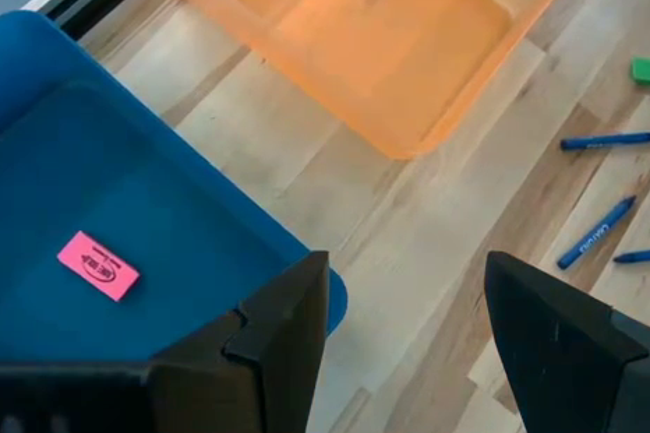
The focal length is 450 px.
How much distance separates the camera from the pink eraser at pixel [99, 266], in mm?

283

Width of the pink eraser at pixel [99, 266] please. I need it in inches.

0.9

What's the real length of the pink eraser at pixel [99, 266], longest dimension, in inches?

2.0

